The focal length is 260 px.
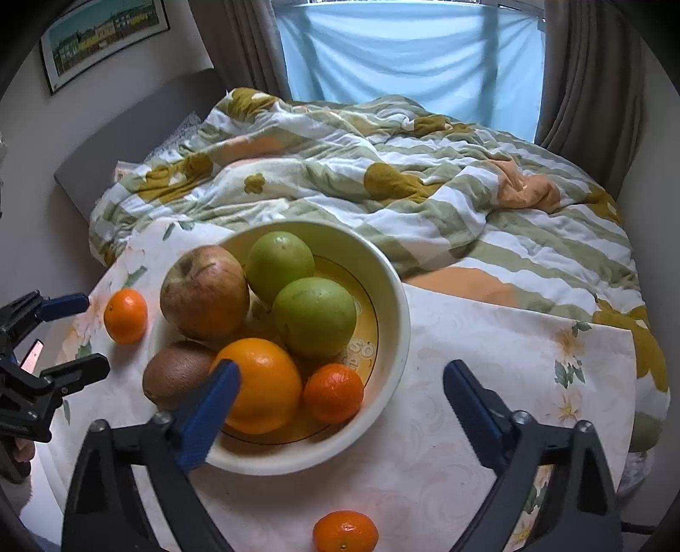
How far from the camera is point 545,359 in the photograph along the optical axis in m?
0.154

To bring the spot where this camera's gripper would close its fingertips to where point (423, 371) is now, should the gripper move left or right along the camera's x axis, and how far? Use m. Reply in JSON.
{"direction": "right", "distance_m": 0.056}

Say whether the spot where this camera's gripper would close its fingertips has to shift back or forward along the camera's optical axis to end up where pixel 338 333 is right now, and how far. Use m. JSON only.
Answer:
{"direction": "forward", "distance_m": 0.021}

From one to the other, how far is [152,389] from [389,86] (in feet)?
4.694

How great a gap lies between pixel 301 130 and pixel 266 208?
1.045 feet

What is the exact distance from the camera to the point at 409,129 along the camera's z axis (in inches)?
30.00

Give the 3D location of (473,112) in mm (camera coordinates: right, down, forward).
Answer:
(632, -846, 909)

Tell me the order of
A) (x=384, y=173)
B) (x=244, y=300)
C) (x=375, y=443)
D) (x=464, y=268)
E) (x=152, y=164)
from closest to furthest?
(x=375, y=443) → (x=244, y=300) → (x=464, y=268) → (x=384, y=173) → (x=152, y=164)

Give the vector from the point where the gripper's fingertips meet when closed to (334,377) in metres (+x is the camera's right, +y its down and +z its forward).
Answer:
(-0.004, 0.011, 0.007)

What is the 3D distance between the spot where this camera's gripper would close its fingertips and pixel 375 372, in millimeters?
40

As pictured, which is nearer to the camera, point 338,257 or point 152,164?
point 338,257

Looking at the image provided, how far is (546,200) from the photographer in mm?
485

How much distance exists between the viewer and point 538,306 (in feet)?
1.033

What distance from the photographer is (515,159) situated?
0.607m

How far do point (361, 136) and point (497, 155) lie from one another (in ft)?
1.353

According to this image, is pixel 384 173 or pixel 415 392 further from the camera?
pixel 384 173

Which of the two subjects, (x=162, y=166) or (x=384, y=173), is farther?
(x=162, y=166)

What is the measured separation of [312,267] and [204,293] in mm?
80

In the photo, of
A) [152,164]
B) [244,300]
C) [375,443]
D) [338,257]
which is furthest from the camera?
[152,164]

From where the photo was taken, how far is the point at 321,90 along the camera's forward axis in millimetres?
1153

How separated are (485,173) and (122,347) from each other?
73.4 centimetres

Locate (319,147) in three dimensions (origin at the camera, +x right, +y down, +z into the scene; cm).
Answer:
(-6.5, -43.6, 71.0)

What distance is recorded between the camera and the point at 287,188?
0.613 m

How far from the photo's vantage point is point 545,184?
1.591 feet

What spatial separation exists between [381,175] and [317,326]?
1.606ft

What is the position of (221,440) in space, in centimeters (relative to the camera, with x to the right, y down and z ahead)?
(-8.0, 10.0, 14.0)

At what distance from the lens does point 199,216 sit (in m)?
0.647
